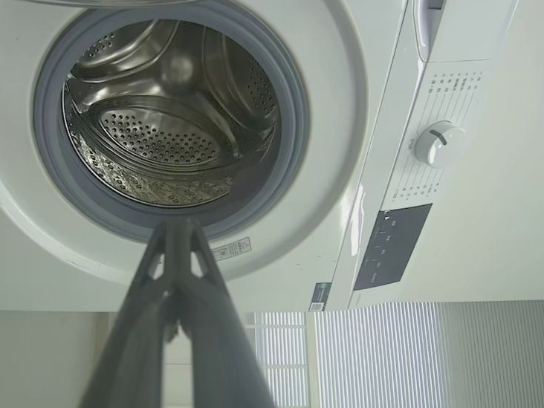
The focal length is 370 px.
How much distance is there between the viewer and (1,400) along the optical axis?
79.7 centimetres

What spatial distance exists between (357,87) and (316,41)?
0.072 m

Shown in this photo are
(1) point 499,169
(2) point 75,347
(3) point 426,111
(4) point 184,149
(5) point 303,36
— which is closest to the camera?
(5) point 303,36

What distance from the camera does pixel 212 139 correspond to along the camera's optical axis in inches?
34.40

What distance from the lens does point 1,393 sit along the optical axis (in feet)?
2.617

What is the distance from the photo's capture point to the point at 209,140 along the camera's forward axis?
0.875 metres

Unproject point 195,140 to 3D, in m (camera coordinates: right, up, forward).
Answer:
(-0.186, 0.156, 0.870)

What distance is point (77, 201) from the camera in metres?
0.471

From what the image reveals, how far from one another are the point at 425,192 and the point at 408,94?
159 mm

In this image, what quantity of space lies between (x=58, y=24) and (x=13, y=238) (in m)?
0.304

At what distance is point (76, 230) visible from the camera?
493mm

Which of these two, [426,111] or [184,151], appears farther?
[184,151]

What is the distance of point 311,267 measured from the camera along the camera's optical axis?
58.4 centimetres

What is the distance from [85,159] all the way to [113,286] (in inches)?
8.08

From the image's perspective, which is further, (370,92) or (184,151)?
(184,151)

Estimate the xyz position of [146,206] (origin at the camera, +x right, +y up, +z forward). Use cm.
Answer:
(-19.4, -0.4, 54.3)

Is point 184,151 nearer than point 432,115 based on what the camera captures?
No

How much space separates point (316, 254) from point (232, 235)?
0.417 feet

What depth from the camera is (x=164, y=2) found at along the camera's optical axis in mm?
370

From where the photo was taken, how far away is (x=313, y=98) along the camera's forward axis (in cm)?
45.2

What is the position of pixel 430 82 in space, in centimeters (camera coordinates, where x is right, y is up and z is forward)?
(18.0, 14.2, 46.6)

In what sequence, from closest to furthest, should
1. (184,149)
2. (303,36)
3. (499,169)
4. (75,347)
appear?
(303,36)
(499,169)
(184,149)
(75,347)

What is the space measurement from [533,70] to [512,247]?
30.8 cm
